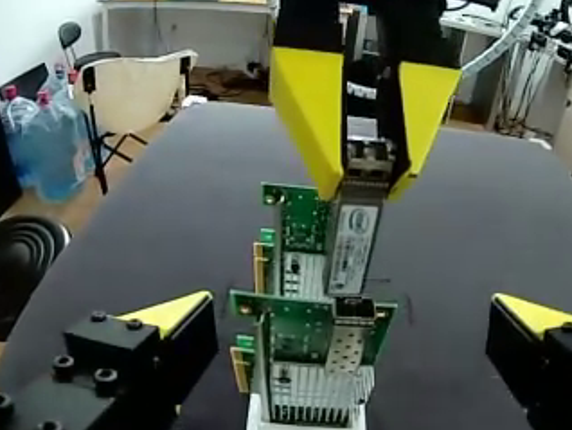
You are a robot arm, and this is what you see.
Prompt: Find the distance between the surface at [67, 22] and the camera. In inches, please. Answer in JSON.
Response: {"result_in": 73.1}

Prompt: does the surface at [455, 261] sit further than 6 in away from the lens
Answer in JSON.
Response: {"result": true}

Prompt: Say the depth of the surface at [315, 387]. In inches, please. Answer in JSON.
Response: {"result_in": 7.1}

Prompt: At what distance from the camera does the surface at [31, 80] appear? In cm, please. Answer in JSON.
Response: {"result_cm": 178.6}

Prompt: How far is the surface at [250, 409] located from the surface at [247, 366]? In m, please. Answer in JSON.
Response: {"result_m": 0.090}

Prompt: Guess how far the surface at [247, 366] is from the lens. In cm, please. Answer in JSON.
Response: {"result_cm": 18.1}

